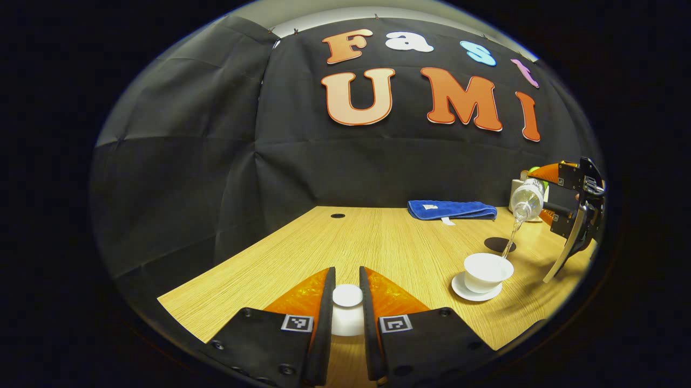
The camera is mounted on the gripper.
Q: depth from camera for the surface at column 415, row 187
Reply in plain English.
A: Roughly 66.9 centimeters.
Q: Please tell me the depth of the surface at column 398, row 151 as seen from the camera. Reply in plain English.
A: 63.6 centimeters, roughly.
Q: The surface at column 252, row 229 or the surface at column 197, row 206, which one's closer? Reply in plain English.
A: The closer one is the surface at column 197, row 206.
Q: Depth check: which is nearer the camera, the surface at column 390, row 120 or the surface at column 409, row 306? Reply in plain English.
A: The surface at column 409, row 306 is the nearer one.
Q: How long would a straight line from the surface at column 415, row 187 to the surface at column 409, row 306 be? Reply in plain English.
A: About 65.2 centimeters, straight-line.
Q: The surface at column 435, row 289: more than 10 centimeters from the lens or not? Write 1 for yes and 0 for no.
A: 1
